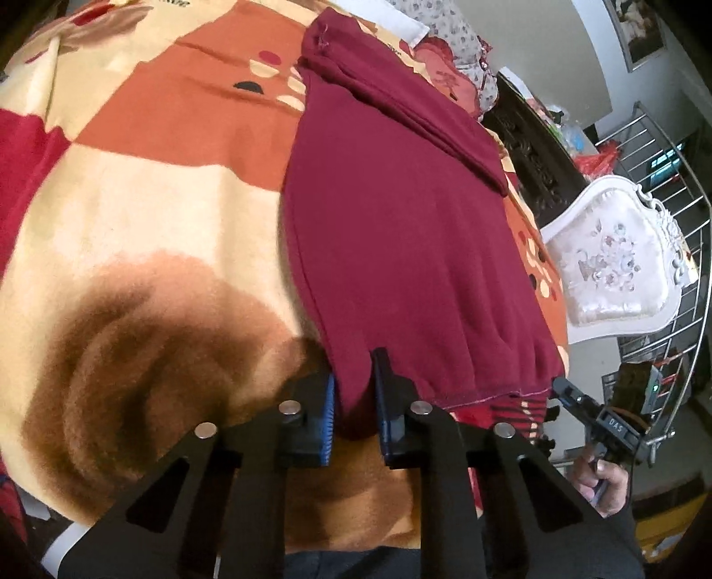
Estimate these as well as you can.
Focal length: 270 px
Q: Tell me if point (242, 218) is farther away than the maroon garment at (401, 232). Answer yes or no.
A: no
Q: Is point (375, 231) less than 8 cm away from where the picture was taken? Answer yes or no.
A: no
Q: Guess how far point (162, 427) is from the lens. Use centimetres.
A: about 6.8 cm
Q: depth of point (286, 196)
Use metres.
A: about 0.136 m
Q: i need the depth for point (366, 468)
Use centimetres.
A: about 10.7 cm
